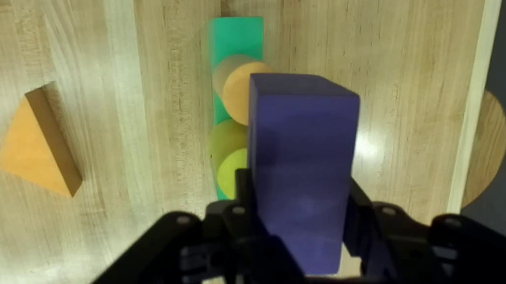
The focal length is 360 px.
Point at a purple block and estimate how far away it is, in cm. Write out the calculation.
Pixel: (306, 139)
Opposite edges: (252, 173), (350, 176)
Apparent size = √((350 - 252)² + (176 - 173)²) = 98 px
Physical size ≈ 3.9 cm
Distance from the camera = focal length · physical size / apparent size = 360 · 3.9 / 98 = 14.3 cm
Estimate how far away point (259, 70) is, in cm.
20.9
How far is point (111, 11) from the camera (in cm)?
33.2
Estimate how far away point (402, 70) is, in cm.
38.2
